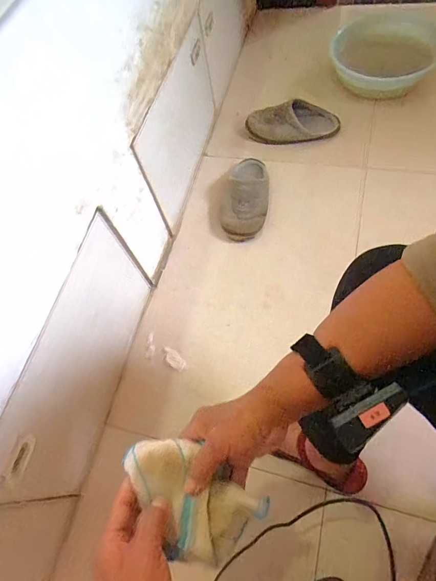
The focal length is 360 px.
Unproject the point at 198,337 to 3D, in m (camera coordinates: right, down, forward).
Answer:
(-0.045, 0.108, 0.831)

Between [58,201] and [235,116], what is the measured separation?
0.75 m

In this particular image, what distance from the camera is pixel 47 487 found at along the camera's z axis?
23.88 inches

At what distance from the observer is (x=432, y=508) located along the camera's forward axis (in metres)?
0.62

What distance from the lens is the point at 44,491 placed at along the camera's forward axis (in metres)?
0.60

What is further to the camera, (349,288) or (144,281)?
(144,281)

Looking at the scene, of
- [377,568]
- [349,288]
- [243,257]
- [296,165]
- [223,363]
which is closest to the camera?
[349,288]

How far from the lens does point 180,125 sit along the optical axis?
108.6cm

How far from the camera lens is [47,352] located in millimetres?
601

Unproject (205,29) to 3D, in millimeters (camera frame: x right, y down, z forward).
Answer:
(-31, -672, 926)

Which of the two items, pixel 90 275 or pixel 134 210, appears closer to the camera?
pixel 90 275

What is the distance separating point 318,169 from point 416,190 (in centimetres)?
27.5

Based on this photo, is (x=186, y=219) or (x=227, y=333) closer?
(x=227, y=333)

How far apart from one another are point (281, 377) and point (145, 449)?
158 mm

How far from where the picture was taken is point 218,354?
2.655 ft

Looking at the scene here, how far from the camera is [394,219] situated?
42.59 inches

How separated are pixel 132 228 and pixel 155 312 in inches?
8.84

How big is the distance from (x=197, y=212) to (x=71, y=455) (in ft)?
2.09

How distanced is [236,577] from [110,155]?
30.12 inches

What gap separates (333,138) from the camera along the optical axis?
99.9 cm

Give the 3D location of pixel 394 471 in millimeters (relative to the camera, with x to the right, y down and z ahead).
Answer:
(320, 328, 653)

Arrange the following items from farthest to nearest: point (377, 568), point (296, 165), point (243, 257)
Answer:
point (296, 165) → point (243, 257) → point (377, 568)

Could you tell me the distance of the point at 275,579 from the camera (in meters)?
0.60
